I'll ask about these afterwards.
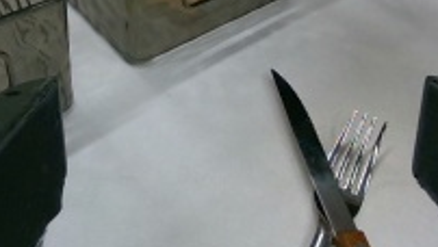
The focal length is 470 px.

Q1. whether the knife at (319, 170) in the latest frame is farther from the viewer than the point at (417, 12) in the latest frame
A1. nope

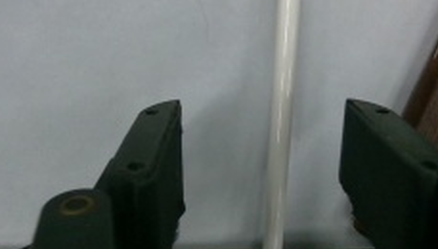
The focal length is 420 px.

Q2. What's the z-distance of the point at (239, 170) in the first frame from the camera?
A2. 0.246 m.

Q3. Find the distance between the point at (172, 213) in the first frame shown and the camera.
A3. The camera is 0.225 m from the point at (172, 213) in the first frame shown.

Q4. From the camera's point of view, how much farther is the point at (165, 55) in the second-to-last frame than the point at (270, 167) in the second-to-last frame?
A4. Estimated 0.043 m.

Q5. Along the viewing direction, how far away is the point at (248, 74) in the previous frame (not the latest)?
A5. Depth: 0.291 m.

